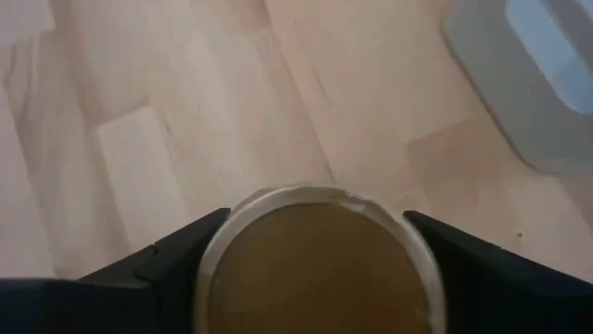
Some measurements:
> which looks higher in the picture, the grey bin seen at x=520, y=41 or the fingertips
the grey bin seen at x=520, y=41
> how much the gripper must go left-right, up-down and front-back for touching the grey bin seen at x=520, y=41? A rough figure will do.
13 centimeters to the right, 6 centimeters up and 10 centimeters forward
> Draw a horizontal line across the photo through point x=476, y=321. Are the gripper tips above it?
yes
